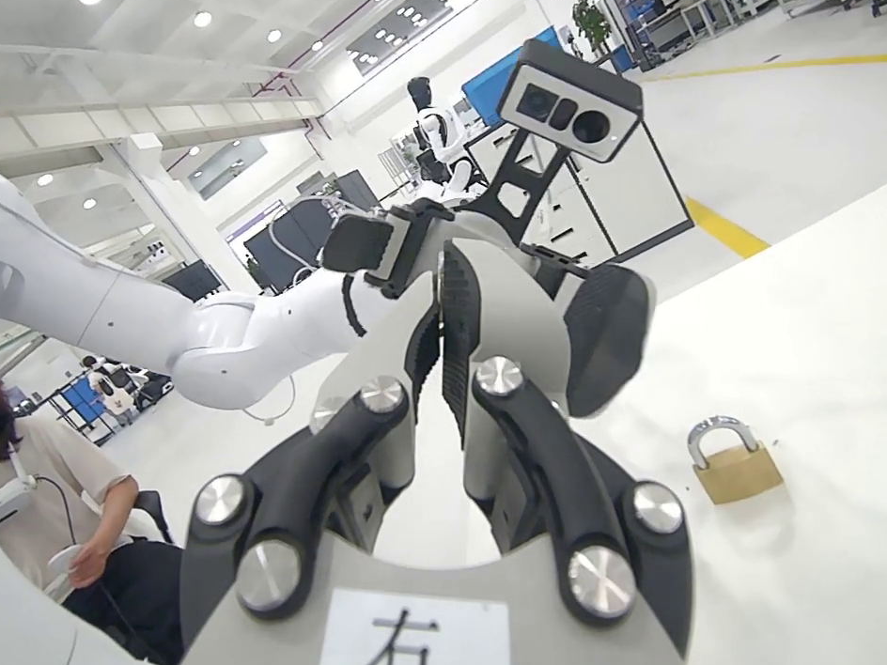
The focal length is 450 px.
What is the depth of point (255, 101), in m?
6.002
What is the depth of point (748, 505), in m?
0.266
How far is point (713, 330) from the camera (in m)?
0.412
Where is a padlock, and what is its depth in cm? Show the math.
Pixel: (741, 471)
Edge pixels: (697, 474), (760, 443)
Apparent span = √((760 − 697)² + (474 − 443)²) = 70 px
True span ≈ 4.0 cm
Distance = focal length × true span / apparent span = 450 × 4.0 / 70 = 25.7 cm
